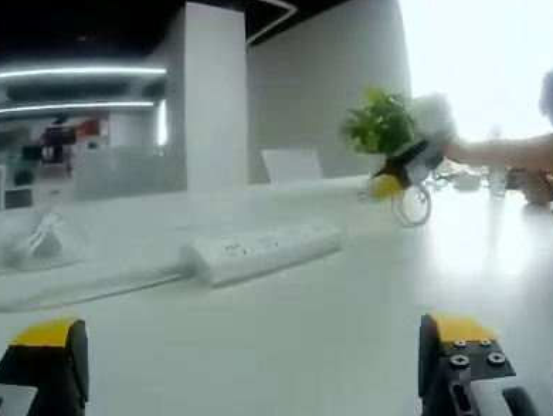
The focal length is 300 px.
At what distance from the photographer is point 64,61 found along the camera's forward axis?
2.920m

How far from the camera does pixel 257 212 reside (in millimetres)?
684

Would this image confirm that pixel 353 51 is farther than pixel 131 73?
No

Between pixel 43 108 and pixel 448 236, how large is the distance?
477.1 cm

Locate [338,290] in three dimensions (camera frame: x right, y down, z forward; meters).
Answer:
(0.061, 0.081, 0.283)

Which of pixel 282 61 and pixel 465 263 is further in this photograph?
pixel 282 61

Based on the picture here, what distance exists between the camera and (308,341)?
7.95 inches

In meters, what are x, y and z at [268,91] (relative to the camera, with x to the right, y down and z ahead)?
(-0.077, -1.401, 3.441)

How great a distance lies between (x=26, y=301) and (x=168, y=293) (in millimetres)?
153

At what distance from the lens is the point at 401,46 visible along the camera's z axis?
206.2 cm

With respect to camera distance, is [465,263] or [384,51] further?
[384,51]

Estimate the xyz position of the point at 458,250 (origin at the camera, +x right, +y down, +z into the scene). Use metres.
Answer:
(0.254, 0.063, 0.359)

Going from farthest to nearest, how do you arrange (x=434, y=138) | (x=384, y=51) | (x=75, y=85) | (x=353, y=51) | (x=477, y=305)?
(x=75, y=85)
(x=353, y=51)
(x=384, y=51)
(x=434, y=138)
(x=477, y=305)

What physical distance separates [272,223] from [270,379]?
416 millimetres

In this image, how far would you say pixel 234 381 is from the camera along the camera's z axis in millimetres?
159

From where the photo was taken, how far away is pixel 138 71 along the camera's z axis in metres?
3.622

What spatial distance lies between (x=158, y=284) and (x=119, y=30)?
3.627 metres

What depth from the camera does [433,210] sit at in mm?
625

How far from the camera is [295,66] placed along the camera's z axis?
3033mm

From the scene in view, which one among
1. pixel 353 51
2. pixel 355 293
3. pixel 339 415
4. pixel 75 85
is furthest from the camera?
pixel 75 85

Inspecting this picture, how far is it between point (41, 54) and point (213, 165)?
289.0 cm

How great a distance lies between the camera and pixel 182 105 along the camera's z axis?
2594 mm

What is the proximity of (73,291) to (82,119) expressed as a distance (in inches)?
172.21
